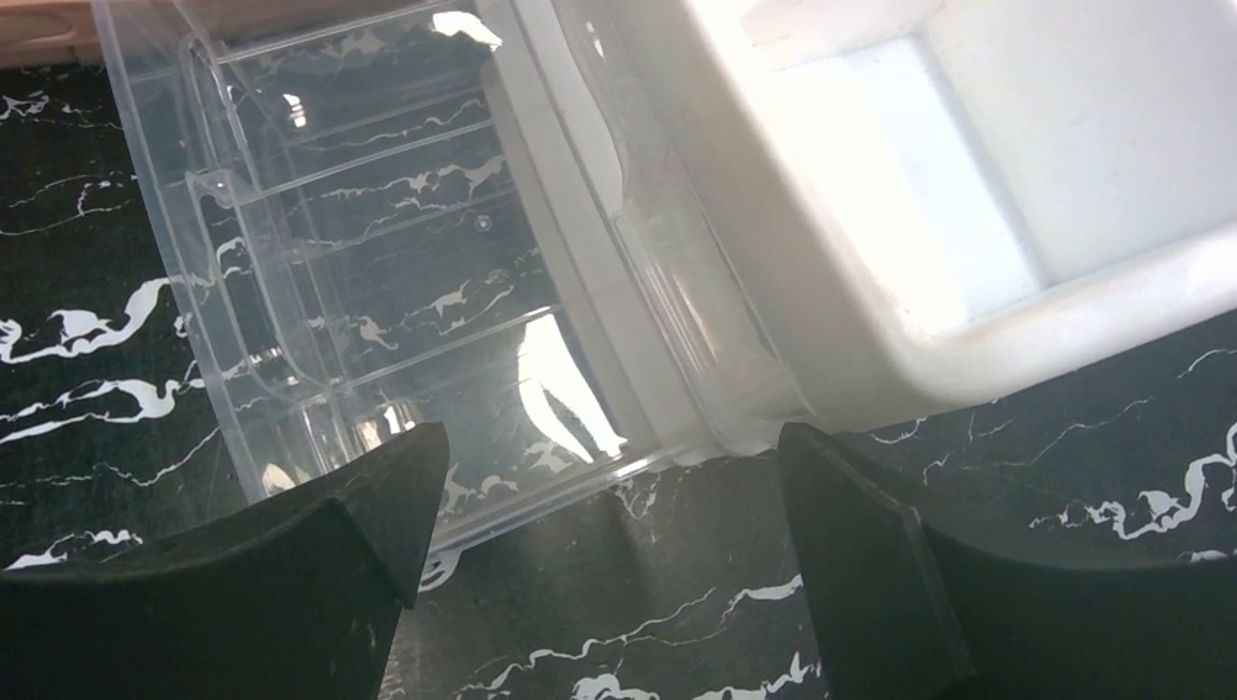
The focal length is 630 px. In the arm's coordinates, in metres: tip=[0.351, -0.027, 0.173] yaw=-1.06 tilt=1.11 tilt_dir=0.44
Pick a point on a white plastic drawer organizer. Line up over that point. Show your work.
White plastic drawer organizer: at (578, 251)
Going straight down, the gripper lands at: (559, 473)
Gap right in the image ≈ 0.007 m
Gap up in the image ≈ 0.113 m
Image right, in the arm's axes = (cos(yaw), sin(yaw)) = (cos(-1.06), sin(-1.06)) = (0.489, -0.872)
Image up, in the arm's axes = (-sin(yaw), cos(yaw)) = (0.872, 0.489)
Move = gap right · image right + gap up · image up = 0.007 · (0.489, -0.872) + 0.113 · (0.872, 0.489) = (0.102, 0.049) m
Goal = tip + move = (0.351, -0.027) + (0.102, 0.049) = (0.453, 0.022) m
Length of the move = √(0.102² + 0.049²) = 0.113 m
Lined up already (within 0.02 m)? 0.113 ≥ 0.02, so no
